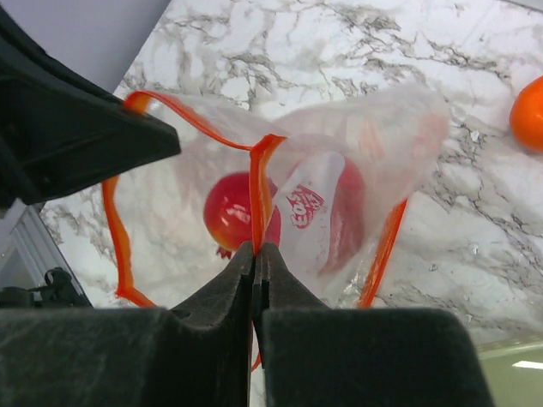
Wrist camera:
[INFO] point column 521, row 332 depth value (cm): 31.7
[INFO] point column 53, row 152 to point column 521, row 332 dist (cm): 40.8
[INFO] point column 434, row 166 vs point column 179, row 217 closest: point column 434, row 166
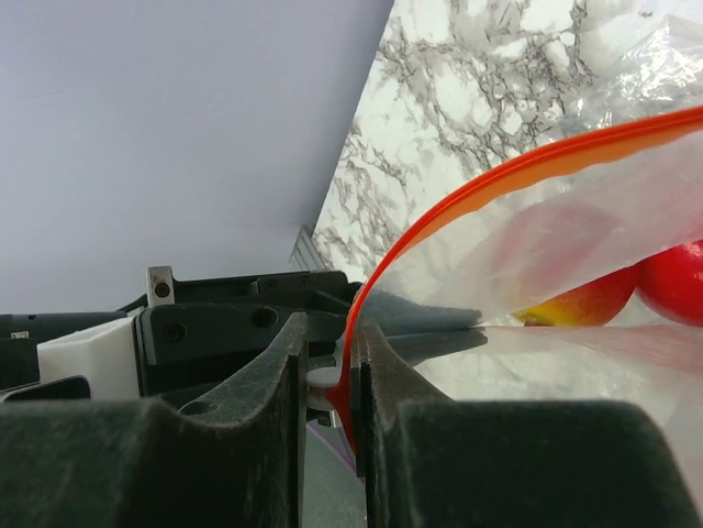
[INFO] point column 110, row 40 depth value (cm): 52.3
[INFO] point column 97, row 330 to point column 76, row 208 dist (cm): 56.8
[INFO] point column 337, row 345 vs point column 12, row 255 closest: point column 337, row 345
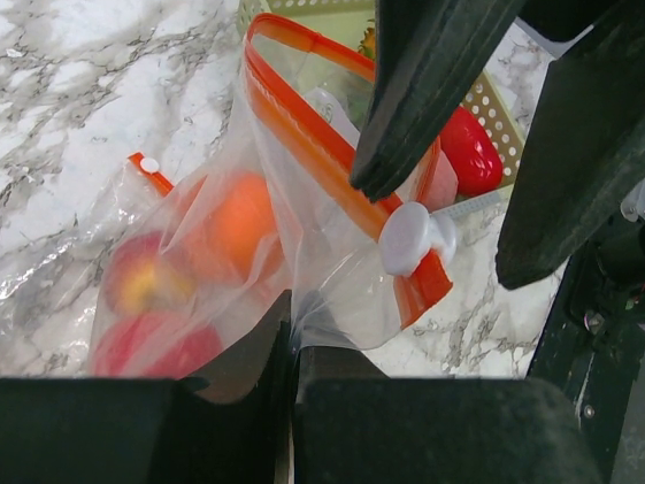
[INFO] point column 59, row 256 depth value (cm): 34.3
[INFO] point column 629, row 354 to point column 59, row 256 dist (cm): 59.0
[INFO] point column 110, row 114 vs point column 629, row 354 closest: point column 110, row 114
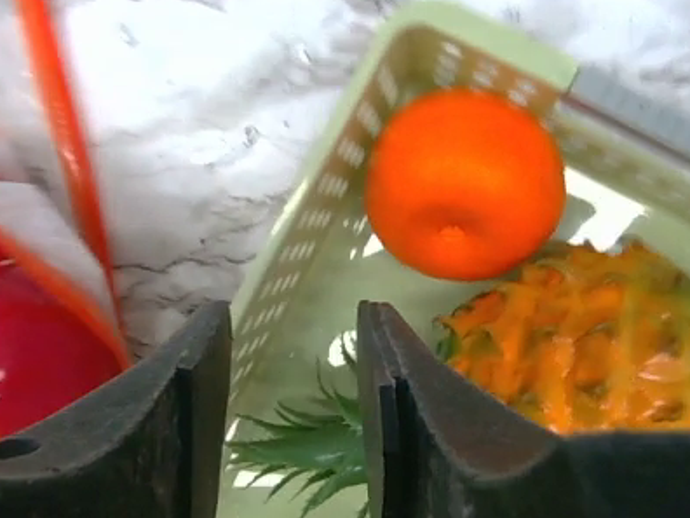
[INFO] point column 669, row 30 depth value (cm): 29.7
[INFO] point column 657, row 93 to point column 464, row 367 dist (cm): 15.8
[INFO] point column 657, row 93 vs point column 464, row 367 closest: point column 464, row 367
